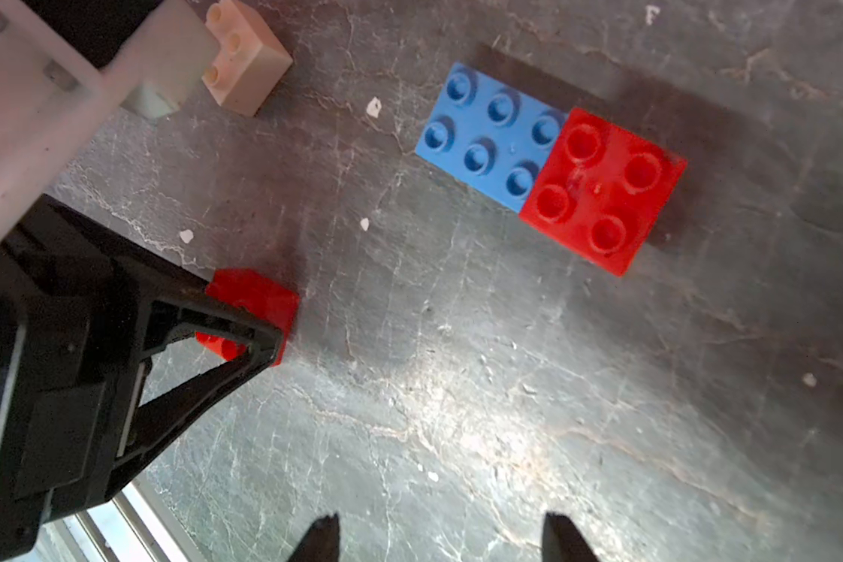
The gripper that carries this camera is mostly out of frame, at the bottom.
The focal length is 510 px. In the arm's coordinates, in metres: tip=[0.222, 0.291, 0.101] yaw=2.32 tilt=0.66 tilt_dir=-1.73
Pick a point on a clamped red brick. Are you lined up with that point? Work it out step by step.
Clamped red brick: at (609, 176)
Spot straight below the gripper: (547, 429)
Gap right in the picture ≈ 0.026 m
Gap up in the picture ≈ 0.073 m
Picture right, in the arm's axes = (cos(yaw), sin(yaw)) = (cos(2.32), sin(2.32)) = (-0.681, 0.732)
Picture up, in the arm's axes = (-sin(yaw), cos(yaw)) = (-0.732, -0.681)
Move = gap right × picture right + gap up × picture up = 0.026 × (-0.681, 0.732) + 0.073 × (-0.732, -0.681) = (-0.071, -0.031) m
Goal = tip + move = (0.222, 0.291) + (-0.071, -0.031) = (0.151, 0.260) m
Distance to move = √((-0.071)² + (-0.031)²) = 0.077 m
Lined up (within 0.02 m)? 0.077 ≥ 0.02, so no
